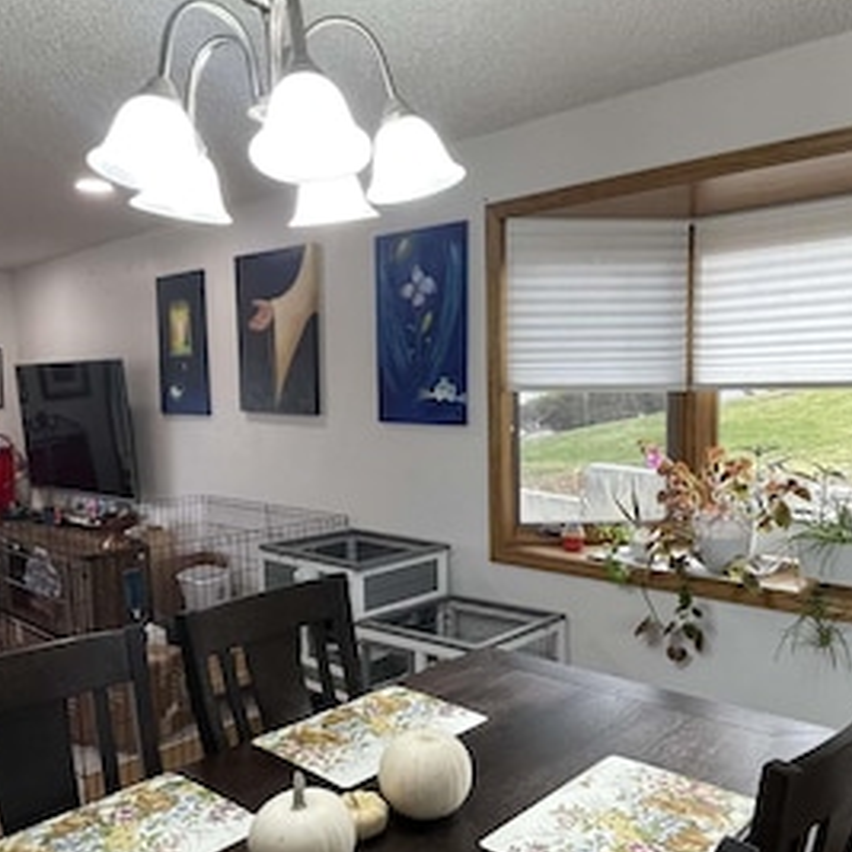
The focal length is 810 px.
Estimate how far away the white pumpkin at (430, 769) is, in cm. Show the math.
Endpoints: (376, 776), (473, 776)
Physical size ≈ 15.1 cm
Apparent size = 473 - 376 = 97 px
Distance = focal length * physical size / apparent size = 810 * 15.1 / 97 = 126.1 cm
